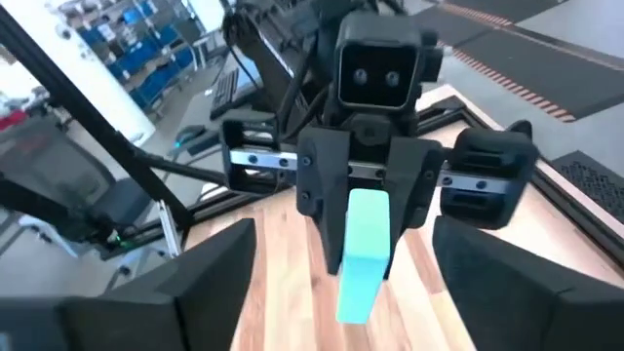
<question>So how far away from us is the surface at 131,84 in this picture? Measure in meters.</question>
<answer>5.21 m</answer>
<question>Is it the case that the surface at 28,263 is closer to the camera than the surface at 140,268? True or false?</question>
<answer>False</answer>
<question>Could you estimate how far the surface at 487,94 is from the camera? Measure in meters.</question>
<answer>2.29 m</answer>
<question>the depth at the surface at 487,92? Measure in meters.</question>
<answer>2.31 m</answer>
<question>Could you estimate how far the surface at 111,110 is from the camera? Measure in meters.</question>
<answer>4.41 m</answer>
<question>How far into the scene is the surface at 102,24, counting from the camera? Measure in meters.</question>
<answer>4.78 m</answer>
